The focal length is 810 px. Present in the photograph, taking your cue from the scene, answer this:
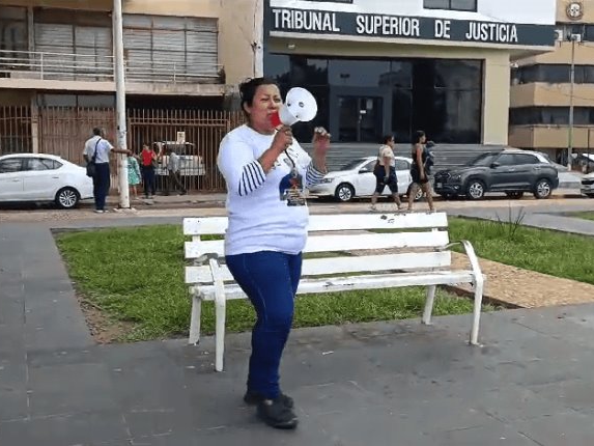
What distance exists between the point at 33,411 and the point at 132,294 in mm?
3147

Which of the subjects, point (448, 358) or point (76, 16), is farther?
point (76, 16)

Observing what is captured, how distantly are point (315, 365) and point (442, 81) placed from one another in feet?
94.1

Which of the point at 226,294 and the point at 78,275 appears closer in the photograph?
the point at 226,294

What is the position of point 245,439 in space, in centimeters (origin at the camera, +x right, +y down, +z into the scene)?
(-25, 104, 392)

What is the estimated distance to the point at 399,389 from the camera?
4676 millimetres

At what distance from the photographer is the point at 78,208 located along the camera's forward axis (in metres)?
19.1

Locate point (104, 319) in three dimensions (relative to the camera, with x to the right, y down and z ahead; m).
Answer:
(-1.53, 0.77, 6.49)

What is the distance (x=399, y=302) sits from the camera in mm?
7016

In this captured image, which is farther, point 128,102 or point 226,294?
point 128,102

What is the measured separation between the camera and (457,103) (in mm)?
32790

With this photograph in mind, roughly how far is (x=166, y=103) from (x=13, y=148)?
5649 millimetres

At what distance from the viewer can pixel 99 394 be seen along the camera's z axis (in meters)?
4.55

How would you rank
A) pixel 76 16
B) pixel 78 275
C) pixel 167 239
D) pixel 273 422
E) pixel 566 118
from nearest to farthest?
pixel 273 422
pixel 78 275
pixel 167 239
pixel 76 16
pixel 566 118

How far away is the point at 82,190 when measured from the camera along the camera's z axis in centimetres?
1937

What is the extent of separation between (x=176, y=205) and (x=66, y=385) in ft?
53.2

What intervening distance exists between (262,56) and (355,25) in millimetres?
3912

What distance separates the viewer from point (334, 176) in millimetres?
22273

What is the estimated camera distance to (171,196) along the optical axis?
23.7 m

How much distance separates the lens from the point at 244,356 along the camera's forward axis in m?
5.36

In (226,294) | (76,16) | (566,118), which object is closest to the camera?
(226,294)

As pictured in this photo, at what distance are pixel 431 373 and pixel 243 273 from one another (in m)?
1.55

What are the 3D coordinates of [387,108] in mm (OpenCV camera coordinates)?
(3625, -4605, 32334)
